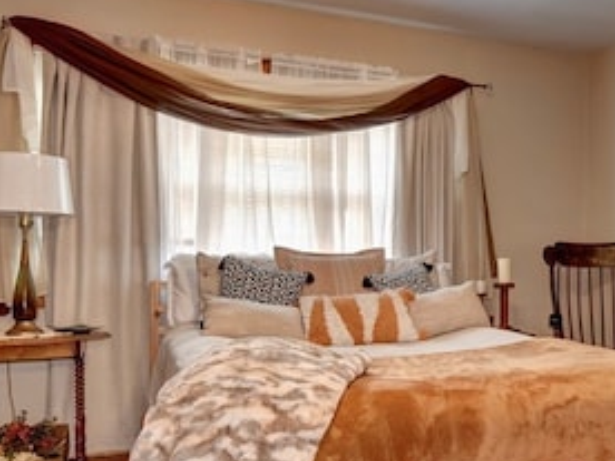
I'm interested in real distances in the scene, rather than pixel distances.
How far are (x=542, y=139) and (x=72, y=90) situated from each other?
3.02 meters

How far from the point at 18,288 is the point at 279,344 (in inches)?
64.2

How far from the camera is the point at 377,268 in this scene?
11.8 feet

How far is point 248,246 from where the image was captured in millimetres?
3848

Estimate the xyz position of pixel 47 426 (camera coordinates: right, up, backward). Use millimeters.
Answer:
(-1236, -961, -3304)

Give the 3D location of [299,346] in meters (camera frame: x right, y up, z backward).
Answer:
(-0.02, -0.38, -2.13)

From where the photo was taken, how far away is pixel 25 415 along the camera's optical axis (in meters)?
3.51

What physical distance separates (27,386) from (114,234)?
0.90 m

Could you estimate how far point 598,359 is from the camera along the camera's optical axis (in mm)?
2115

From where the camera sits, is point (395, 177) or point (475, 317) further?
point (395, 177)

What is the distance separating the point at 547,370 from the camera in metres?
1.97

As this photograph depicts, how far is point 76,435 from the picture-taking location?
3.13 m

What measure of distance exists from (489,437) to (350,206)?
243cm

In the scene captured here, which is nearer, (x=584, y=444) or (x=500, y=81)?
(x=584, y=444)

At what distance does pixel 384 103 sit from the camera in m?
4.02

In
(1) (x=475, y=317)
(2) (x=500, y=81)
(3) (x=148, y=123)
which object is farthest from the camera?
(2) (x=500, y=81)

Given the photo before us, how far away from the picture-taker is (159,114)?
381 cm

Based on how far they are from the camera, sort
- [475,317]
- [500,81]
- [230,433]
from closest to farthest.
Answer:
[230,433] < [475,317] < [500,81]

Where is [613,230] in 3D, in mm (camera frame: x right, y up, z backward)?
(2162, 0, -4417)

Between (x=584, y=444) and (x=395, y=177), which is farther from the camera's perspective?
(x=395, y=177)

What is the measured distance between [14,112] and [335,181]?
5.59 ft

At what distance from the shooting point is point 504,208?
14.7 ft

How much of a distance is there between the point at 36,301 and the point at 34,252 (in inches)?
11.9
